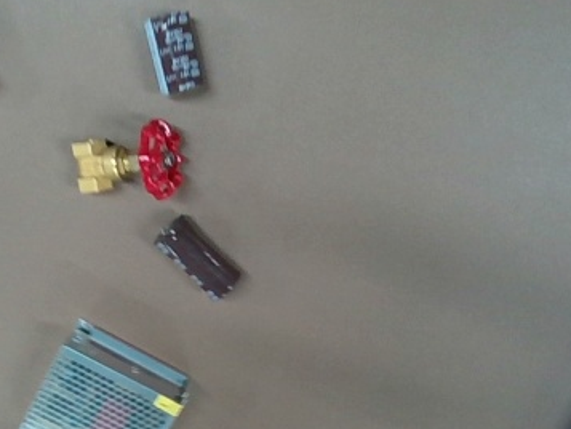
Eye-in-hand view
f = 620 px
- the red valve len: 5.0 cm
